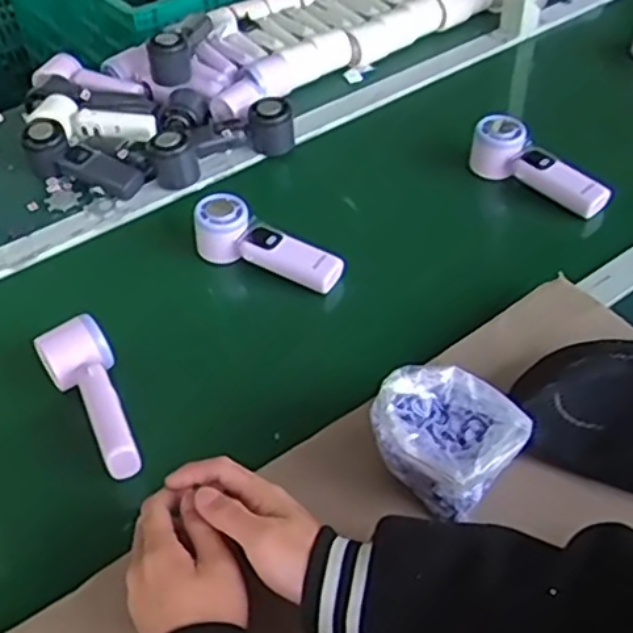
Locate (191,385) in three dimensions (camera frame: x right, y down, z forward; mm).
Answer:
(-144, 79, 876)

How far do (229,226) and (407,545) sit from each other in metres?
0.425

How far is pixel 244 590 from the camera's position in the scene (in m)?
0.494

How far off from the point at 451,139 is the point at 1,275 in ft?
2.045

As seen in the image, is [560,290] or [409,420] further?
[560,290]

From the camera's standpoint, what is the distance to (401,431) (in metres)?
0.570

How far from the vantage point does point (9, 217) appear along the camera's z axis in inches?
35.03

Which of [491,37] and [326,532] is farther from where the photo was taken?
[491,37]

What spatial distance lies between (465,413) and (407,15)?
0.744 meters

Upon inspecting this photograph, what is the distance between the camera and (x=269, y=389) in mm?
888

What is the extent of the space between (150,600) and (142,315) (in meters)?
0.419

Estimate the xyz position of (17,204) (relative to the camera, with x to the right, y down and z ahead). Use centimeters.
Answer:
(-36.0, -13.5, 91.2)

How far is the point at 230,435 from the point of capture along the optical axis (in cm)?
88.6

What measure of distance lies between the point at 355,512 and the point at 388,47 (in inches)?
30.14

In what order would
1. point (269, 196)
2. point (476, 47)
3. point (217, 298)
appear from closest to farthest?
point (217, 298) < point (269, 196) < point (476, 47)

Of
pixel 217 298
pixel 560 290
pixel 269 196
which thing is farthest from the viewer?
pixel 269 196

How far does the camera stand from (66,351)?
0.683m

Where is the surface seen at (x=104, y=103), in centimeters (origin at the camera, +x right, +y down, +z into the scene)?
(-27.8, -27.9, 99.8)

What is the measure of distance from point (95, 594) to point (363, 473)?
0.729 feet

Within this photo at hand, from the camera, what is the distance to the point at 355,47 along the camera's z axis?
109.7 centimetres

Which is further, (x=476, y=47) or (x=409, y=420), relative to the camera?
(x=476, y=47)

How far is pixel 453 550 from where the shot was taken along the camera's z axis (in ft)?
1.597

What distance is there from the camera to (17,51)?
171.3cm
